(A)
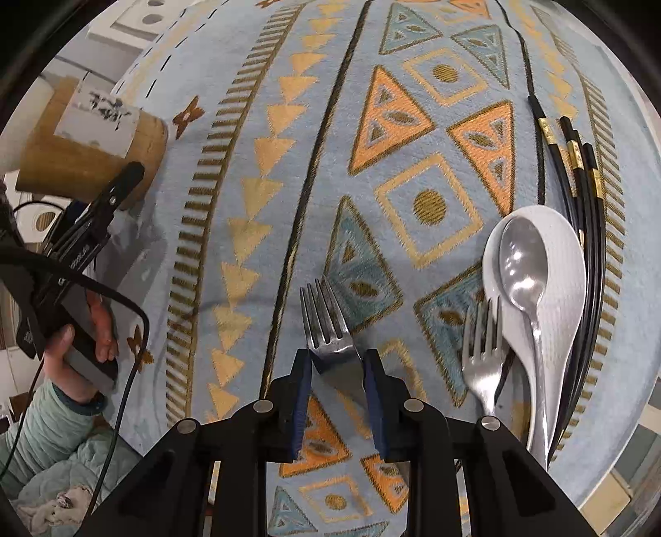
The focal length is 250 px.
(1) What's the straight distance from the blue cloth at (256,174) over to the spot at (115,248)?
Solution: 14.7 cm
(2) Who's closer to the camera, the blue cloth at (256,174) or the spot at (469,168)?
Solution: the spot at (469,168)
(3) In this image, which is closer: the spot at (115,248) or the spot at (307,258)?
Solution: the spot at (307,258)
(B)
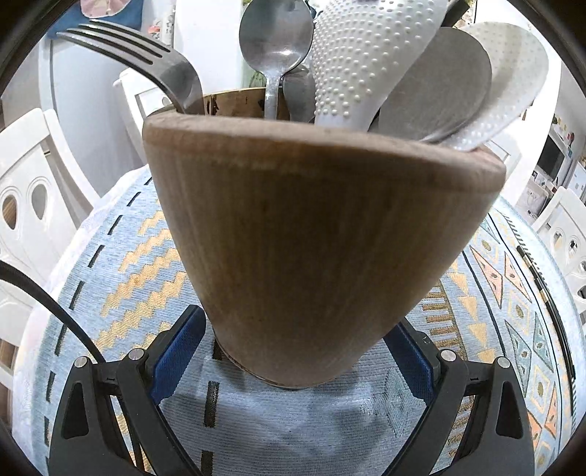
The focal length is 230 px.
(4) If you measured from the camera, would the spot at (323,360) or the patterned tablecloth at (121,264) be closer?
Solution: the spot at (323,360)
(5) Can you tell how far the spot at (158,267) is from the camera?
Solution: 14.7 cm
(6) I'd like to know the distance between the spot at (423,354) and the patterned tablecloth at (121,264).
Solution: 20.1 cm
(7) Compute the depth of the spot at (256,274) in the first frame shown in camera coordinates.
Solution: 12.0 cm
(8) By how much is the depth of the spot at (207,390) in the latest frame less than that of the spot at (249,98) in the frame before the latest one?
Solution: 2.4 cm
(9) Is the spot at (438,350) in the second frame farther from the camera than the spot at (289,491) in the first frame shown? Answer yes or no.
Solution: no
